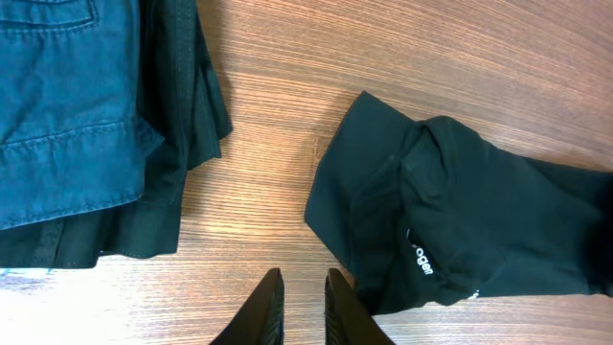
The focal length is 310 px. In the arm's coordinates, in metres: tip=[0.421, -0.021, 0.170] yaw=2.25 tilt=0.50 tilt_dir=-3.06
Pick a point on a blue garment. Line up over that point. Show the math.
Blue garment: pixel (78, 142)
Where the gripper would land: (243, 202)
Gap right in the picture ≈ -0.089 m
Gap up in the picture ≈ 0.045 m
Picture right, in the arm's axes = (cos(yaw), sin(yaw)) = (cos(2.25), sin(2.25)) = (-0.628, 0.778)
Picture up, in the arm's axes = (-sin(yaw), cos(yaw)) = (-0.778, -0.628)
Move = gap right × picture right + gap up × picture up = -0.089 × (-0.628, 0.778) + 0.045 × (-0.778, -0.628) = (0.021, -0.098) m
New position = tip + move = (0.421, -0.021) + (0.021, -0.098) = (0.442, -0.119) m
Distance to move = √(0.021² + (-0.098)²) = 0.100 m
Lined up already (within 0.02 m)? 0.100 ≥ 0.02, so no
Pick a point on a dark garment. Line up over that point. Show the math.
Dark garment: pixel (454, 220)
Where the gripper would land: (243, 202)
Gap right in the picture ≈ 0.211 m
Gap up in the picture ≈ -0.024 m
Picture right, in the arm's axes = (cos(yaw), sin(yaw)) = (cos(2.25), sin(2.25)) = (-0.628, 0.778)
Picture up, in the arm's axes = (-sin(yaw), cos(yaw)) = (-0.778, -0.628)
Move = gap right × picture right + gap up × picture up = 0.211 × (-0.628, 0.778) + (-0.024) × (-0.778, -0.628) = (-0.114, 0.179) m
New position = tip + move = (0.421, -0.021) + (-0.114, 0.179) = (0.307, 0.158) m
Distance to move = √((-0.114)² + 0.179²) = 0.212 m
Lined up already (within 0.02 m)? 0.212 ≥ 0.02, so no
